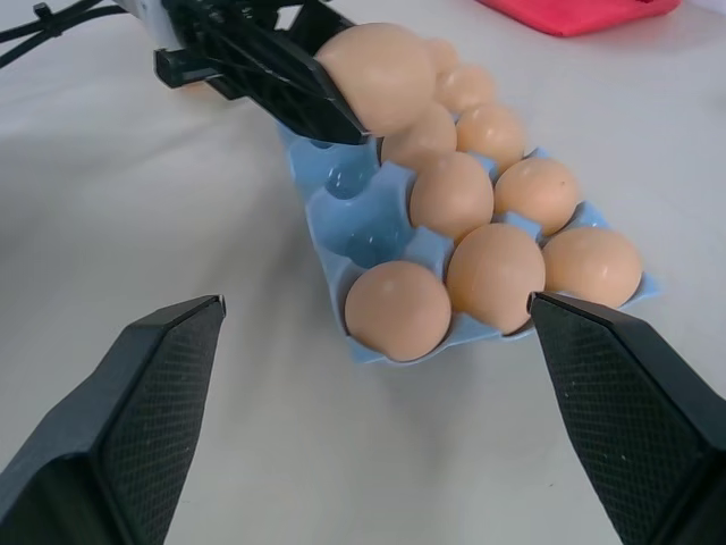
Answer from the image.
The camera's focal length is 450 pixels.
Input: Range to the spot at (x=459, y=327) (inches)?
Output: 5.3 inches.
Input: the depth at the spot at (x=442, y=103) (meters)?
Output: 0.215 meters.
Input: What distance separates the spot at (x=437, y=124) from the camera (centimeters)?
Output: 17.8 centimeters.
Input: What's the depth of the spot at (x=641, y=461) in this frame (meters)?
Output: 0.065 meters.
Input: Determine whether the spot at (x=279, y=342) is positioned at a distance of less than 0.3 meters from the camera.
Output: Yes.
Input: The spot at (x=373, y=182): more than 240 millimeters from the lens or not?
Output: No.
